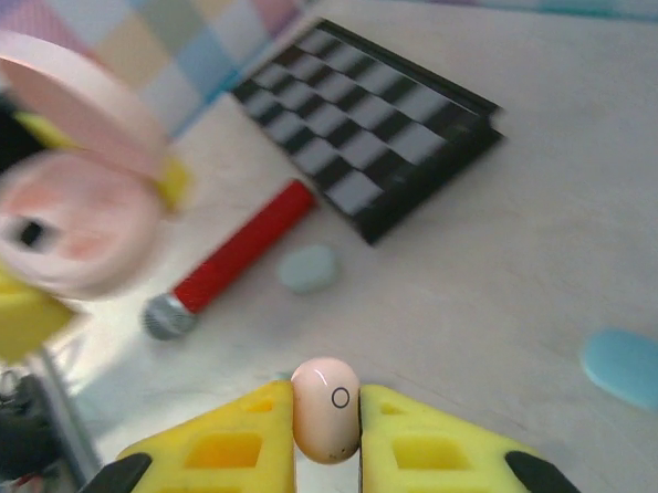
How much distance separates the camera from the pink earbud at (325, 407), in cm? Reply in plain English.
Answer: About 8.3 cm.
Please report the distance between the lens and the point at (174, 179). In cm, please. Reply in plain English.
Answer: Somewhere near 12.2 cm.
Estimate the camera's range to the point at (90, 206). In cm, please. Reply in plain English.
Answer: Around 11.9 cm.
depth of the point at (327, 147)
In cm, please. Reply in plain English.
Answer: 48.4 cm from the camera.
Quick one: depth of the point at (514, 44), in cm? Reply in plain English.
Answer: Somewhere near 51.4 cm.
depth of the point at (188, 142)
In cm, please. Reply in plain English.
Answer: The point at (188, 142) sits about 68.5 cm away.
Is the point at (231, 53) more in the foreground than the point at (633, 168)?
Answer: no
